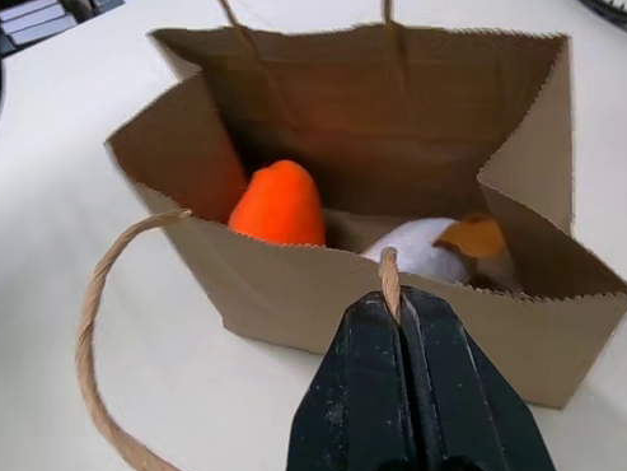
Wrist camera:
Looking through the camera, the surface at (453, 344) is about 0.071 meters away.
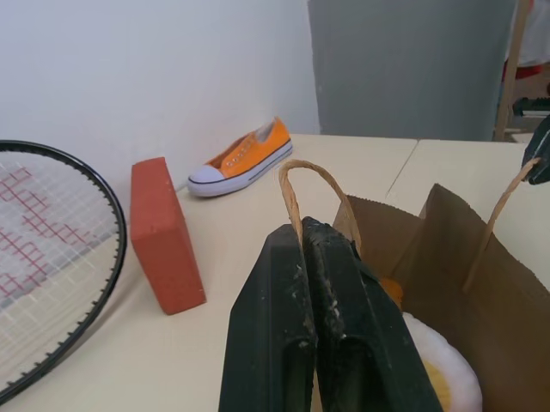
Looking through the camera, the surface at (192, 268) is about 0.378 meters away.
